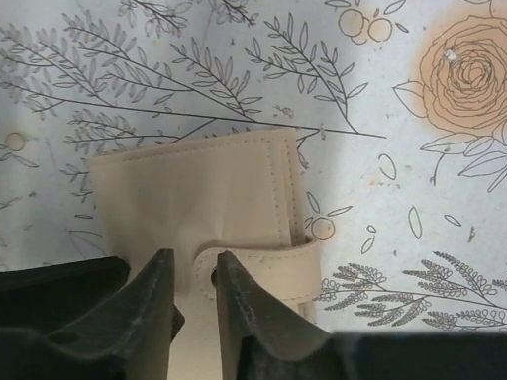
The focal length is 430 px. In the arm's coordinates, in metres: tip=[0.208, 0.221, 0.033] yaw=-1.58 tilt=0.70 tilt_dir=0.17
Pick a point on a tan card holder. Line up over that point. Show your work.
Tan card holder: at (200, 198)
Spot straight below the gripper: (201, 249)
Offset right in the picture ≈ 0.000 m
Offset up in the picture ≈ 0.020 m
Picture right, in the arm's axes = (cos(yaw), sin(yaw)) = (cos(-1.58), sin(-1.58)) = (-0.009, -1.000)
Picture up, in the arm's axes = (-sin(yaw), cos(yaw)) = (1.000, -0.009)
Move = offset right × picture right + offset up × picture up = 0.000 × (-0.009, -1.000) + 0.020 × (1.000, -0.009) = (0.020, 0.000) m
New position = tip + move = (0.208, 0.221) + (0.020, 0.000) = (0.228, 0.221) m
Length of the move = √(0.020² + 0.000²) = 0.02000 m
Already lined up (within 0.02 m)? 0.02000 ≥ 0.02, so no
